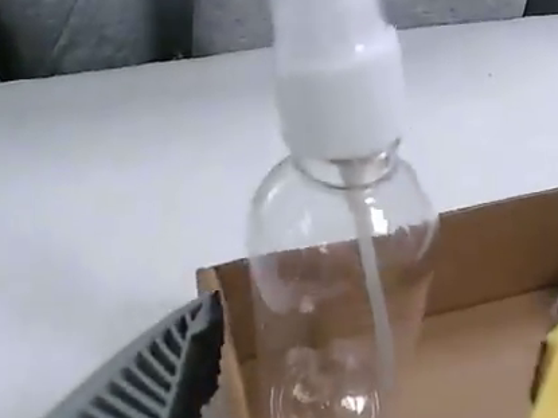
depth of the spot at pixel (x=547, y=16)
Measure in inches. 15.0 in
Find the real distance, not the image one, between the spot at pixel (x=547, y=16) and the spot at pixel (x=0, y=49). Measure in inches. 12.9 in
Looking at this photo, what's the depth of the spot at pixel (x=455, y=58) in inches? 13.6 in
